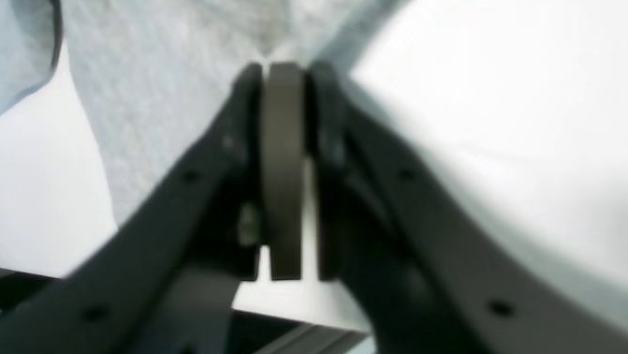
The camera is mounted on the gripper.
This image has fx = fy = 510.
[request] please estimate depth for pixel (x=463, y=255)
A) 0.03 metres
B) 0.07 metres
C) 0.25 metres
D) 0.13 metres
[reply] B
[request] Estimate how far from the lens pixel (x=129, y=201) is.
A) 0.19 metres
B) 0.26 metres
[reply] A
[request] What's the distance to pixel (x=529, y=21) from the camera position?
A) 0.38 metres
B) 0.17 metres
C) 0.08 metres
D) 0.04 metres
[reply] C
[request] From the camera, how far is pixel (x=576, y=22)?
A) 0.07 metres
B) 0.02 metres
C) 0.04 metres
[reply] A
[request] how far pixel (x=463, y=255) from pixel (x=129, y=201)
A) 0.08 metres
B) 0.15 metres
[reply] B
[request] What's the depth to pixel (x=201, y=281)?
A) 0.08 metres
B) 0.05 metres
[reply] A
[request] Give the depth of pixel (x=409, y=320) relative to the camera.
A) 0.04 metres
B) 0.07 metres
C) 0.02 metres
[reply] B
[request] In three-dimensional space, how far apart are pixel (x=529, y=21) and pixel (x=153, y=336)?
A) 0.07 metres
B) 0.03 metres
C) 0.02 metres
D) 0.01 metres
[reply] A
